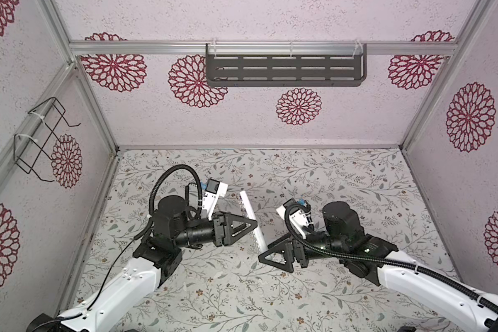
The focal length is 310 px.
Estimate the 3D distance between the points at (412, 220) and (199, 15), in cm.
92.7
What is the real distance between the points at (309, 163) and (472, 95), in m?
0.54
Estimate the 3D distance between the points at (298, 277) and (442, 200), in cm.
59.2
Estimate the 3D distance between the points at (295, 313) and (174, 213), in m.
0.47
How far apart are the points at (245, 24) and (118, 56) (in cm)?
41.5
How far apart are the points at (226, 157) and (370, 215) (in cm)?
56.4
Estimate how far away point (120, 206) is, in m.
1.06
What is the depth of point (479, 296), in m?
0.46
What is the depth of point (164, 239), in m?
0.63
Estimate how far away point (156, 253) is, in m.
0.61
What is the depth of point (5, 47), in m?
0.72
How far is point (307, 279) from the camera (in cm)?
89.4
